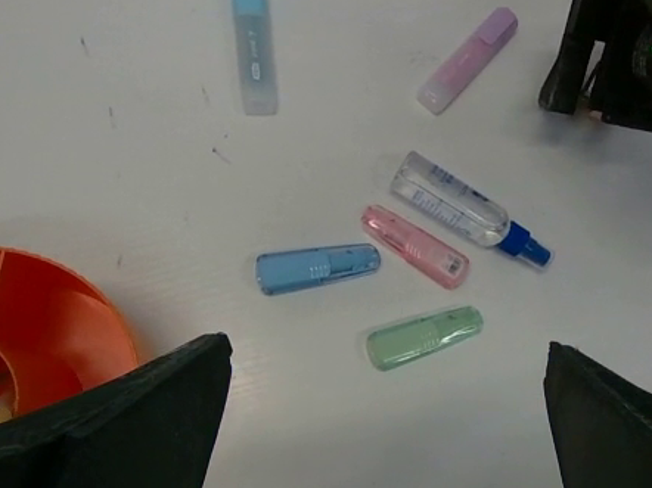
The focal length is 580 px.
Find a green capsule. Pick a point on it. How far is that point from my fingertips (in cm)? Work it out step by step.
Where the fingertips would meet: pixel (383, 351), depth ≈ 14.9 cm
Green capsule: pixel (404, 341), depth ≈ 39.5 cm
Ahead = object depth − fingertip depth = 39.5 − 14.9 = 24.6 cm
Right of the fingertips ≈ 0.4 cm
Down from the fingertips ≈ 2.0 cm
Distance = √(ahead² + right² + down²) = √(24.6² + 0.4² + 2.0²) = 24.7 cm
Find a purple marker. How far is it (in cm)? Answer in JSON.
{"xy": [460, 68], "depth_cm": 45.5}
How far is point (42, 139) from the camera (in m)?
0.377
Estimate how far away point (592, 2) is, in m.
0.377
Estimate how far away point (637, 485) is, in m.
0.088
